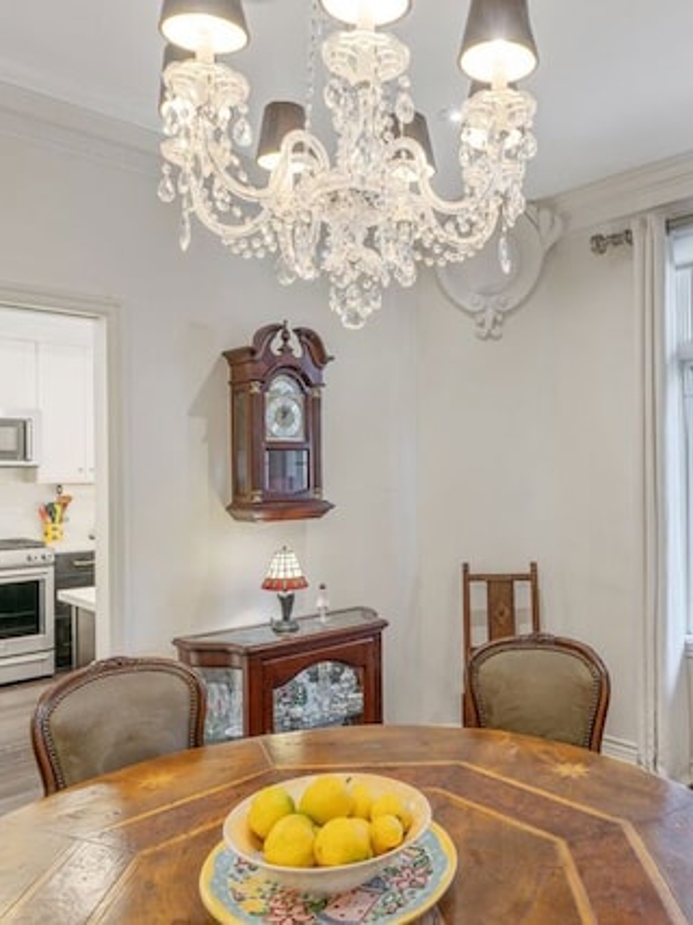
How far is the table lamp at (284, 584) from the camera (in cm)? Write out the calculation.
Endpoints: (293, 550), (273, 630)
Actual size ≈ 36.4 cm
Size in the image = √((293 - 273)² + (630 - 550)²) = 82 px
Focal length ≈ 740 px
Depth = focal length × actual size / size in the image = 740 × 36.4 / 82 = 328.5 cm
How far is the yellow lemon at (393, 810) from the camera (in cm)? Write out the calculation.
Endpoints: (370, 804), (412, 818)
Actual size ≈ 7.9 cm
Size in the image = √((412 - 370)² + (818 - 804)²) = 44 px
Depth = focal length × actual size / size in the image = 740 × 7.9 / 44 = 132.9 cm
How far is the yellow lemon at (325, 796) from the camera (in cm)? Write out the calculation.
Endpoints: (296, 803), (354, 803)
Actual size ≈ 10.2 cm
Size in the image = 354 - 296 = 58 px
Depth = focal length × actual size / size in the image = 740 × 10.2 / 58 = 130.1 cm
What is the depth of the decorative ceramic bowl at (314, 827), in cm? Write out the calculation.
Endpoints: (222, 824), (432, 823)
Actual size ≈ 34.5 cm
Size in the image = √((432 - 222)² + (824 - 823)²) = 210 px
Depth = focal length × actual size / size in the image = 740 × 34.5 / 210 = 121.6 cm
